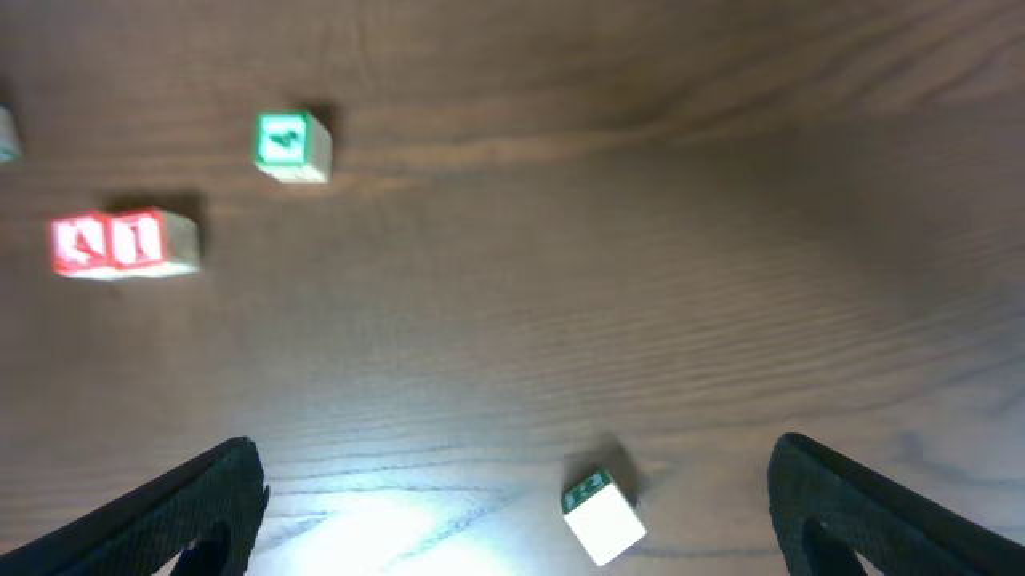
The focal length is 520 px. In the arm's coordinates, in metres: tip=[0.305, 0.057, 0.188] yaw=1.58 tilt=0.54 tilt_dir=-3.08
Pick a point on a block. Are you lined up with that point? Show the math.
Block: at (606, 527)
Going straight down, the gripper lands at: (521, 385)
Gap right in the image ~ 0.042 m
Gap up in the image ~ -0.066 m
Image right, in the arm's axes = (cos(yaw), sin(yaw)) = (cos(1.58), sin(1.58)) = (-0.009, 1.000)
Image up, in the arm's axes = (-sin(yaw), cos(yaw)) = (-1.000, -0.009)
Move = gap right * image right + gap up * image up = 0.042 * (-0.009, 1.000) + (-0.066) * (-1.000, -0.009) = (0.066, 0.043) m
Goal = tip + move = (0.305, 0.057) + (0.066, 0.043) = (0.371, 0.100) m
Length of the move = sqrt(0.066**2 + 0.043**2) = 0.079 m
Lined up (within 0.02 m)? 0.079 >= 0.02, so no
